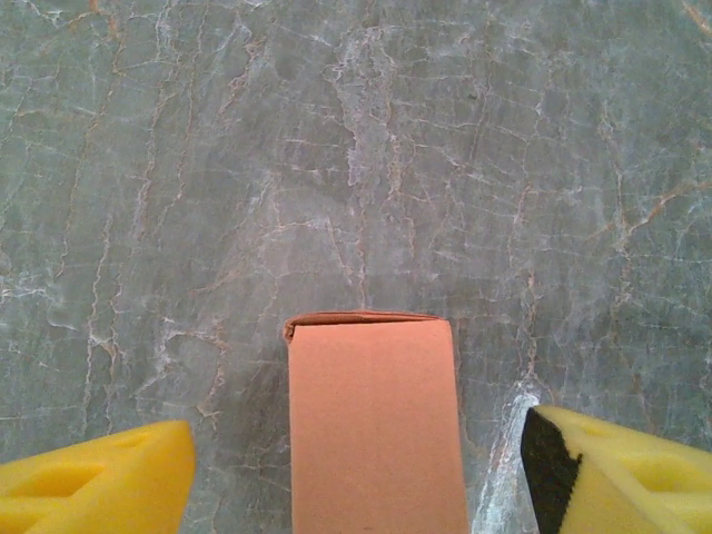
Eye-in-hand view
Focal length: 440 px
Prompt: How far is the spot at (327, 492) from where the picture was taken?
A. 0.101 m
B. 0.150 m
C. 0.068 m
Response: A.

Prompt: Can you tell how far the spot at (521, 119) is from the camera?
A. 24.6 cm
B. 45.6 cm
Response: A.

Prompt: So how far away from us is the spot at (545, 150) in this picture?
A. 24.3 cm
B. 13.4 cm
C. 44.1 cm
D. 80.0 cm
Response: A.

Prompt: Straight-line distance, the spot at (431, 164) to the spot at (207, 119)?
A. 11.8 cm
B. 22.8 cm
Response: A.

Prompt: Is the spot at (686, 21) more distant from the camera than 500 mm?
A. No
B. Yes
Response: A.

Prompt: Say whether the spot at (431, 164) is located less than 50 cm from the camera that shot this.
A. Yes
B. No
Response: A.

